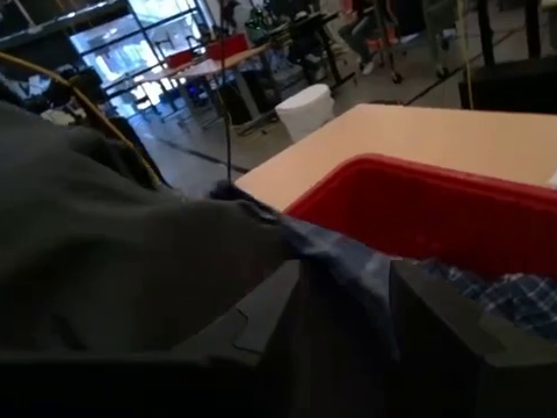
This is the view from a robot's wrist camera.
**Question:** Checking: how far is the point at (533, 254) from my camera right now?
[1] 30.4 in
[2] 15.5 in
**Answer:** [2]

**Question:** Measure the straight-line distance from the point at (420, 122) to the point at (533, 254).
[1] 18.7 in
[2] 31.5 in
**Answer:** [2]

**Question:** how far away is the point at (446, 278) from the camera in this shot
[1] 31.9 in
[2] 18.9 in
**Answer:** [2]

**Question:** How far back from the point at (420, 122) is the point at (489, 81) along the optical axis?
[1] 16.0 in
[2] 28.2 in
**Answer:** [2]

